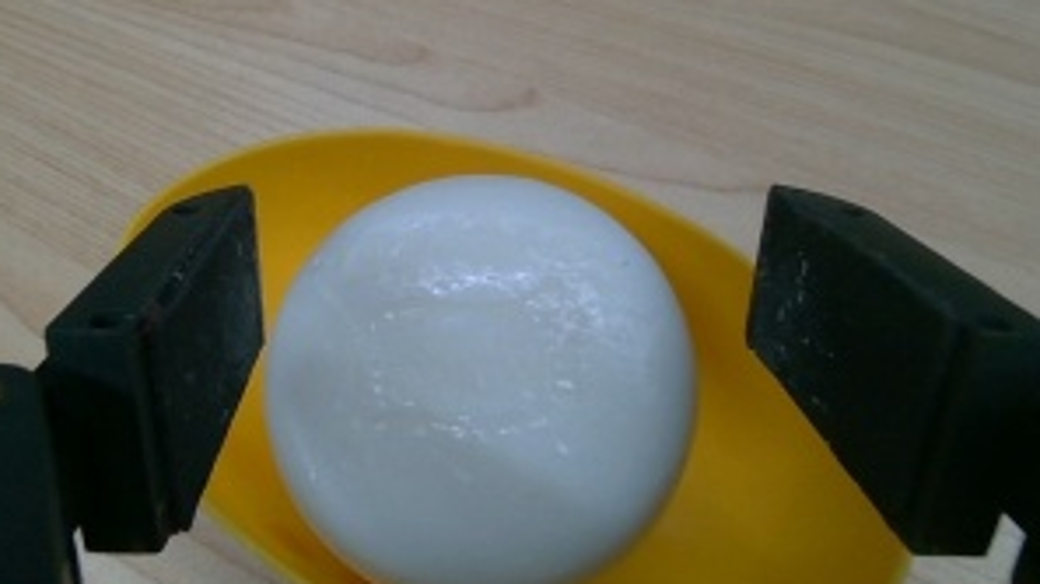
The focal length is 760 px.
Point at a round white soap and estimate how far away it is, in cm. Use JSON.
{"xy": [484, 379], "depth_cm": 10.8}
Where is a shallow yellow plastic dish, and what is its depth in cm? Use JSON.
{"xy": [768, 550], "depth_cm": 11.2}
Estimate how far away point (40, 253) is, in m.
0.194
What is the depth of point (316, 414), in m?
0.107
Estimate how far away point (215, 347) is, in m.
0.083
